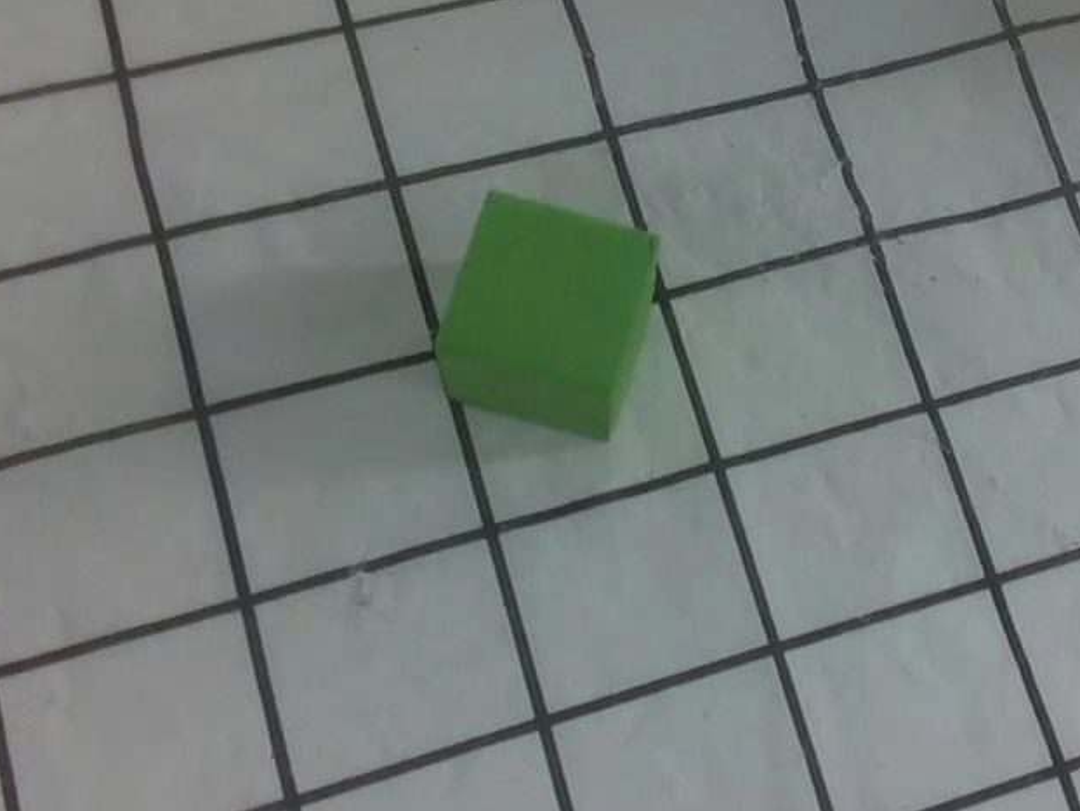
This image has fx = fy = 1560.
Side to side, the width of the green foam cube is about 0.037m.
